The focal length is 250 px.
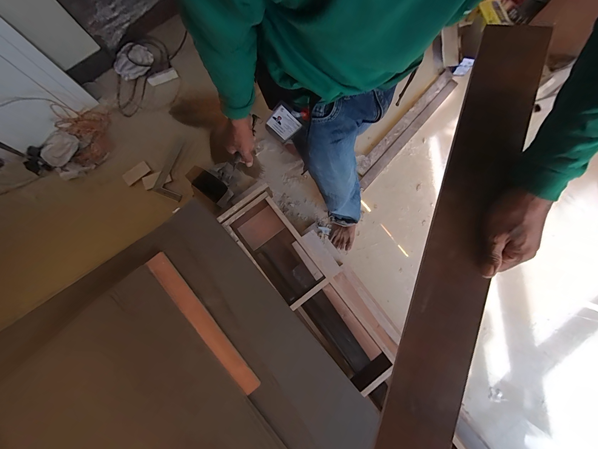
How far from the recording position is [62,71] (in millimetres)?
1109

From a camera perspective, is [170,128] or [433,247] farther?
[170,128]

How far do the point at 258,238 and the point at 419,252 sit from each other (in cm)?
73.3

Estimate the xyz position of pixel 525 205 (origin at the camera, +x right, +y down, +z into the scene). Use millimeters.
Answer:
(306, -26, 343)

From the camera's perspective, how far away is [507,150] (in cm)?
40.9

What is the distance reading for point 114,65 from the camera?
4.069 feet

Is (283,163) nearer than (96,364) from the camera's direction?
No

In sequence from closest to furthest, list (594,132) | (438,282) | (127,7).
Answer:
(594,132) → (438,282) → (127,7)

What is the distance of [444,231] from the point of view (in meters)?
0.417

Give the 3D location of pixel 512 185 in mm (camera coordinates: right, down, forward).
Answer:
(308, -56, 367)

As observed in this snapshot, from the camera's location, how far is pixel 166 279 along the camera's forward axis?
2.744 feet

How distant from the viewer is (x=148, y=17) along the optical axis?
1.187 metres

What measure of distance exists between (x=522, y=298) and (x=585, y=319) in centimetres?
26.6

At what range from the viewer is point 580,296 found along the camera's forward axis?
118.4 cm

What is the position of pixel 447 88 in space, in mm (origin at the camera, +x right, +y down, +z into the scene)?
(725, -662, 1240)

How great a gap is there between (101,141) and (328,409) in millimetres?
1511

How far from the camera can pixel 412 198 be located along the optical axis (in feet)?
4.022

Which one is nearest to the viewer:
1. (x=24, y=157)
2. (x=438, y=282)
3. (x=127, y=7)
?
(x=438, y=282)

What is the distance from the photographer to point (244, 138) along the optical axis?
0.607 metres

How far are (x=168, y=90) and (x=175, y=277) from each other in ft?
3.156

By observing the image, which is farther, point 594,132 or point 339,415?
point 339,415

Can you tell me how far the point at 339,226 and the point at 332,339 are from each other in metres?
0.483

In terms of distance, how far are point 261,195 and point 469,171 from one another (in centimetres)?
65.3
